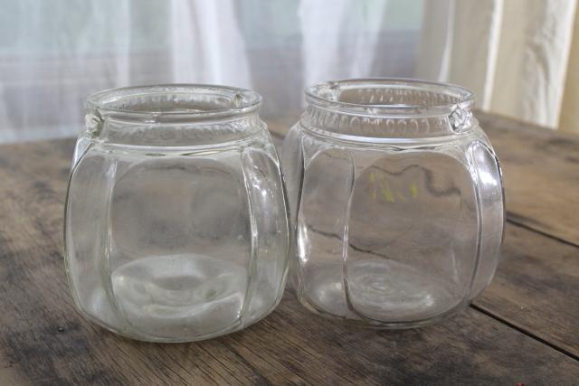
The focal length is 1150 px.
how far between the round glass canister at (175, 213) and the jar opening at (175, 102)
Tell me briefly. Somewhere around 106mm.
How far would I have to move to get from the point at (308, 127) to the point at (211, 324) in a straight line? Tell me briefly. approx 145mm
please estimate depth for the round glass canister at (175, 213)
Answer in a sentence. I'd say 719mm.
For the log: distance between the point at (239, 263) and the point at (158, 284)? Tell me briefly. Estimated: 56mm.
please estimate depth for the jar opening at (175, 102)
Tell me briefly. 793mm.
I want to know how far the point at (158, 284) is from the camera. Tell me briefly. Close to 743mm.
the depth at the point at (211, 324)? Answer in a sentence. It's 721mm away.
